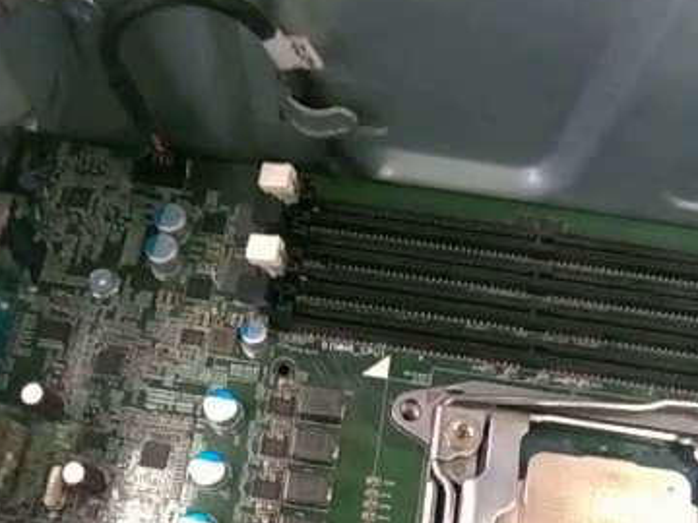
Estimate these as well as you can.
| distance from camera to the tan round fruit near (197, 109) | not found |
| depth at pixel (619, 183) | 0.201 m |
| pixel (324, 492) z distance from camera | 0.169 m |
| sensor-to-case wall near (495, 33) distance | 0.166 m |
